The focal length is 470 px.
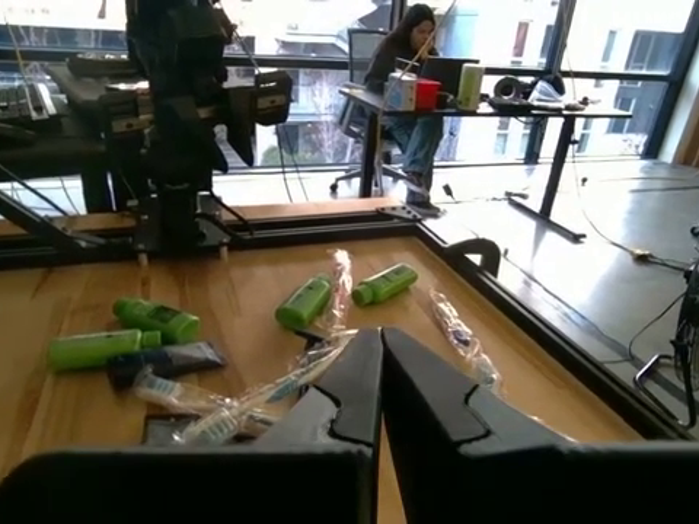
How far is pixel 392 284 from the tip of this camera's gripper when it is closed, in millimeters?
482

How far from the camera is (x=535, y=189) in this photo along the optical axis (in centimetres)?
382.2

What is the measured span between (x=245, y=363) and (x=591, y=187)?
4409 millimetres

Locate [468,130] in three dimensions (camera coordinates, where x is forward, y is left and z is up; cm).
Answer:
(394.5, -99.4, 110.4)

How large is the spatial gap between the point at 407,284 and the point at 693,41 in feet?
17.812

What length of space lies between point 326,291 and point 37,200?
1.888ft

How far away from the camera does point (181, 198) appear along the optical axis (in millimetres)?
639

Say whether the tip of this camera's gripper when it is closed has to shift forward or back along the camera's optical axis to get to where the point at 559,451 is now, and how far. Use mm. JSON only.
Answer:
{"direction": "back", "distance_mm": 72}

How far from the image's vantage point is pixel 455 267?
0.678 meters

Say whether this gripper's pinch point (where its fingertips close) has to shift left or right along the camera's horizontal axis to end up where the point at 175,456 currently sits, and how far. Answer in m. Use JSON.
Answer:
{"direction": "left", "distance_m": 0.022}

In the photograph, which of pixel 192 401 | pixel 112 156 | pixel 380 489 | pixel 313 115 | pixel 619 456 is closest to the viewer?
pixel 619 456

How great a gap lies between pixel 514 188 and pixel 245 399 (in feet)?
12.443

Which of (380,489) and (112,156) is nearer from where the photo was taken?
(380,489)

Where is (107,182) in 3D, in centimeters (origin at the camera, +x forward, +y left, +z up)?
(95.2, 49.7, 16.3)

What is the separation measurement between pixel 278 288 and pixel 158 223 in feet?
0.721

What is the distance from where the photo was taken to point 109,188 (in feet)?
3.138

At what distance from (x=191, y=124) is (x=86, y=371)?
25.0 cm

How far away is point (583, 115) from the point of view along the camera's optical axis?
8.944 ft

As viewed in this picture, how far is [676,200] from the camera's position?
400.0 centimetres

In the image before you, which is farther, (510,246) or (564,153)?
(564,153)

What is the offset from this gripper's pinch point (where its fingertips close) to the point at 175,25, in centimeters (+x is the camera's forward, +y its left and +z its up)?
(29.4, 16.0, 22.4)

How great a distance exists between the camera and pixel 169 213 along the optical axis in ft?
2.105

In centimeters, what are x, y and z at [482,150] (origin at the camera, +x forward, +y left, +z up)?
(406.9, -115.0, 96.1)

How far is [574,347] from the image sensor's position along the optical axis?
49.8 centimetres

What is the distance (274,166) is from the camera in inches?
143.28

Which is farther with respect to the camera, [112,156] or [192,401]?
[112,156]

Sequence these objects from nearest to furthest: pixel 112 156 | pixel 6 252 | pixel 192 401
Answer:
pixel 192 401, pixel 112 156, pixel 6 252
